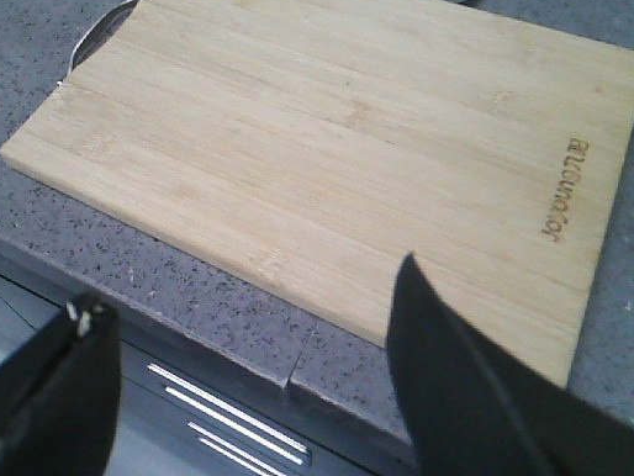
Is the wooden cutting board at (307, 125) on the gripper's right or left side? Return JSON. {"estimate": "right"}
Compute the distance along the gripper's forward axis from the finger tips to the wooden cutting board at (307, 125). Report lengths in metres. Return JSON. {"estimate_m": 0.255}
